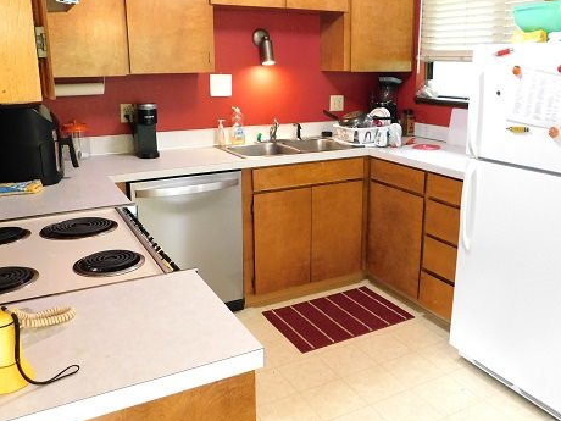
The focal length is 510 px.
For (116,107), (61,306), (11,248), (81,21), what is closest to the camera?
(61,306)

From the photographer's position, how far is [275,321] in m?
2.97

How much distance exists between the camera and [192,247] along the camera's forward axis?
9.27 ft

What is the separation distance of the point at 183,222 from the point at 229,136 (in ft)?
2.70

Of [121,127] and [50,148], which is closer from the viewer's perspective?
[50,148]

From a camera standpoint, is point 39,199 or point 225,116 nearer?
point 39,199

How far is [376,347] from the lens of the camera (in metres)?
2.69

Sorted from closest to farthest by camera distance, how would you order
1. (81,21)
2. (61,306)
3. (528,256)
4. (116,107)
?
1. (61,306)
2. (528,256)
3. (81,21)
4. (116,107)

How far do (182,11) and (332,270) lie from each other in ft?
5.84

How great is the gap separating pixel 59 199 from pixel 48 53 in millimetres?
979

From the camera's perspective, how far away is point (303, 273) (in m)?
3.20

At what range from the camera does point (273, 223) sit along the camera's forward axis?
3012mm

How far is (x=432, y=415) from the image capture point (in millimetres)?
2177

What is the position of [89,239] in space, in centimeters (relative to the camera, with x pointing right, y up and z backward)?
(-60, -9, -167)

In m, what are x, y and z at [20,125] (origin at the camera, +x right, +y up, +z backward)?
(-1.11, 0.37, -2.25)

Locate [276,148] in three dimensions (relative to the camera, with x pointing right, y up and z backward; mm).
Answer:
(-27, 413, -3380)

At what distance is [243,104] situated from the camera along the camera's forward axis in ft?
11.1

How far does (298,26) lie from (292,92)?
44 cm

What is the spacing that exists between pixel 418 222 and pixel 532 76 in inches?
44.8

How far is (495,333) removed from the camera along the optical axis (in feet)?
7.49

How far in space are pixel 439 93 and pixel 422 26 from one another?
49 cm

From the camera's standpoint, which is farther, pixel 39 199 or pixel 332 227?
pixel 332 227

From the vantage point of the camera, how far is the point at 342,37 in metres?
3.29
